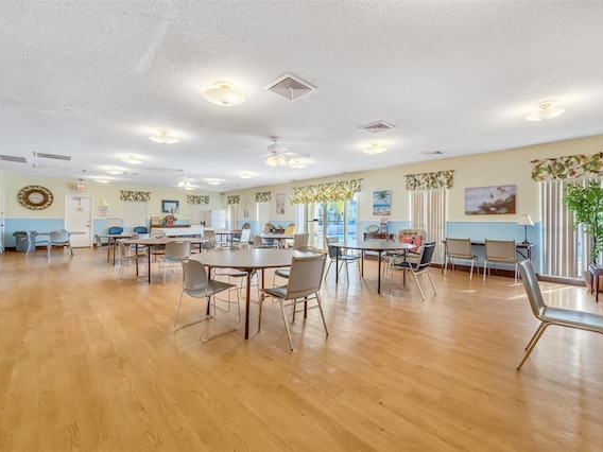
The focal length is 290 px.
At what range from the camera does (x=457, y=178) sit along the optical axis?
6.53 metres

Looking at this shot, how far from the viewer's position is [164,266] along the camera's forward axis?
21.7 feet

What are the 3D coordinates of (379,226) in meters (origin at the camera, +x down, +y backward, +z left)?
(0.01, -8.03, -2.13)

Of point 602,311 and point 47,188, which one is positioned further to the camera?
point 47,188

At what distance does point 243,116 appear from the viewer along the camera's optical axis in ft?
13.0

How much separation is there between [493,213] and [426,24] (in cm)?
511

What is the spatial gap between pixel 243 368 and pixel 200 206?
12.3 m

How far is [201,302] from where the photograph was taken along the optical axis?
3.89 meters

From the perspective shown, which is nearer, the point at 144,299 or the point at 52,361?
the point at 52,361

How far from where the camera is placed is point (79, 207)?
421 inches

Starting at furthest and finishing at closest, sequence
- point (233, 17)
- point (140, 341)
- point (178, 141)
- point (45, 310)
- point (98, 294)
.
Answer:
point (178, 141) > point (98, 294) > point (45, 310) > point (140, 341) > point (233, 17)

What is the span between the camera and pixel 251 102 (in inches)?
138

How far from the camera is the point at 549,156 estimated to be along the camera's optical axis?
17.5 feet

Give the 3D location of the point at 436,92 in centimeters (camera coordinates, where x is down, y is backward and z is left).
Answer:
(-146, -322, -148)

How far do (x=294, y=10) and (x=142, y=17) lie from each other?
1070 mm

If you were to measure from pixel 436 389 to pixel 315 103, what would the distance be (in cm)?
311

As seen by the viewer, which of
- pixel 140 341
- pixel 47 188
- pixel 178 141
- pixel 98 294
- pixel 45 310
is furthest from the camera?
pixel 47 188

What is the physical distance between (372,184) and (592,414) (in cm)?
692

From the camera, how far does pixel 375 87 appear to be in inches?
123

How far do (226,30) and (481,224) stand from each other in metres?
6.11

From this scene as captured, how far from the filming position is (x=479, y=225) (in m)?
6.26

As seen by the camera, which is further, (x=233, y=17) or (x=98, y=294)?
(x=98, y=294)

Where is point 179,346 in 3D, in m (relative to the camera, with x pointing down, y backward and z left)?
(1.07, -2.60, 1.08)
